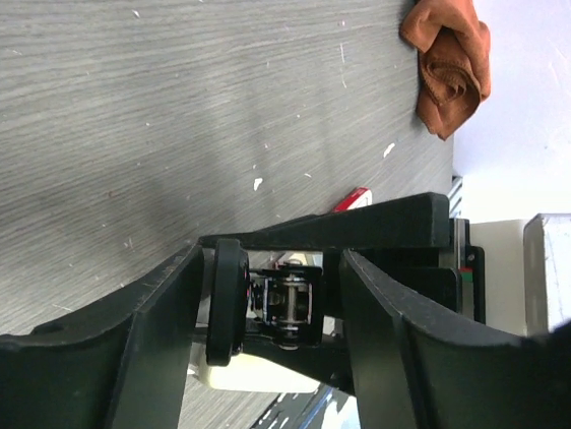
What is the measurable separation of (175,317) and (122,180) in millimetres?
121

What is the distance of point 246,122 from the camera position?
26.4 centimetres

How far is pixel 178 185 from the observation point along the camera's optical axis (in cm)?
22.6

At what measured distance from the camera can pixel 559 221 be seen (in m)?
0.118

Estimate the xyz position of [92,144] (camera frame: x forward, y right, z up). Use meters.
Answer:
(0.182, -0.090, 0.032)

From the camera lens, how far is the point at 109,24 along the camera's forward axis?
0.180 meters

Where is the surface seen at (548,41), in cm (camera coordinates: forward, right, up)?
(59.6, 39.2, 25.9)

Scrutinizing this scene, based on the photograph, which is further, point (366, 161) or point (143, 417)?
point (366, 161)

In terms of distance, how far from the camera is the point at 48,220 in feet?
0.562

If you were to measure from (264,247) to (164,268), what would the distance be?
0.271ft

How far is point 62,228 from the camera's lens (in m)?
0.177

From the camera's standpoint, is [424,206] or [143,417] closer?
[143,417]

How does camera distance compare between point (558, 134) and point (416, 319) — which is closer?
point (416, 319)

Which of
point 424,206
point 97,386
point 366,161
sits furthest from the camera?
point 366,161

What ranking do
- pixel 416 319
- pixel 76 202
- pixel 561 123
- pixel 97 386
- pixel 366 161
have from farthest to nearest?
pixel 561 123
pixel 366 161
pixel 76 202
pixel 416 319
pixel 97 386

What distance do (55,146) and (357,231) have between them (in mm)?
137

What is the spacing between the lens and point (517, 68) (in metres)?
0.632

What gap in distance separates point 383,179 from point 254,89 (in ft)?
0.796

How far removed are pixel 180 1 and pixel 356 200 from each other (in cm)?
23.8

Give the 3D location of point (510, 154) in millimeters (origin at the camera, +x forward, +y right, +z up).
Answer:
(696, 391, 105)

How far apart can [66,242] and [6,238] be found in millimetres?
25

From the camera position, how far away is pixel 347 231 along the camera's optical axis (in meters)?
0.180

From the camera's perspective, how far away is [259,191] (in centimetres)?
28.6
